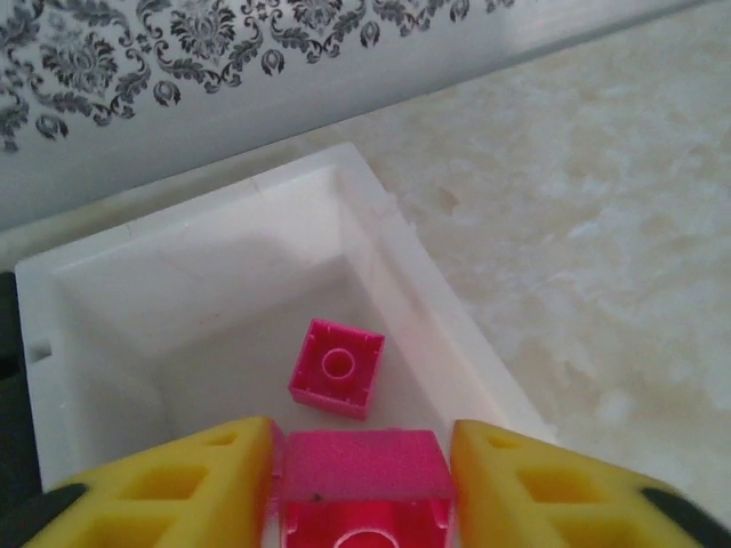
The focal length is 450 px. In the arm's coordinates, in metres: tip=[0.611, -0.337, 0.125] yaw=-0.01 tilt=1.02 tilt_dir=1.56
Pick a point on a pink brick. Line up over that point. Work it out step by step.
Pink brick: pixel (363, 477)
Going straight down, the gripper lands at: (361, 441)
Offset right in the image: about 0.000 m
Offset up in the image: about -0.009 m
Image right, in the arm's axes = (cos(yaw), sin(yaw)) = (cos(-0.01), sin(-0.01)) = (1.000, -0.010)
Image up, in the arm's axes = (-sin(yaw), cos(yaw)) = (0.010, 1.000)
Move = offset right * image right + offset up * image up = 0.000 * (1.000, -0.010) + (-0.009) * (0.010, 1.000) = (0.000, -0.009) m
New position = tip + move = (0.611, -0.337) + (0.000, -0.009) = (0.611, -0.346) m
Distance to move = sqrt(0.000^2 + (-0.009)^2) = 0.009 m
Lined up before moving (within 0.02 m)? 0.009 < 0.02, so yes
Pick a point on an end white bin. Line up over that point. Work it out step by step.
End white bin: pixel (377, 240)
Going straight down, the gripper lands at: (361, 441)
Offset right in the image: about 0.005 m
Offset up in the image: about 0.071 m
Image right, in the arm's axes = (cos(yaw), sin(yaw)) = (cos(-0.01), sin(-0.01)) = (1.000, -0.010)
Image up, in the arm's axes = (-sin(yaw), cos(yaw)) = (0.010, 1.000)
Move = offset right * image right + offset up * image up = 0.005 * (1.000, -0.010) + 0.071 * (0.010, 1.000) = (0.006, 0.071) m
New position = tip + move = (0.611, -0.337) + (0.006, 0.071) = (0.617, -0.266) m
Distance to move = sqrt(0.006^2 + 0.071^2) = 0.071 m
Lined up before moving (within 0.02 m)? 0.071 >= 0.02, so no
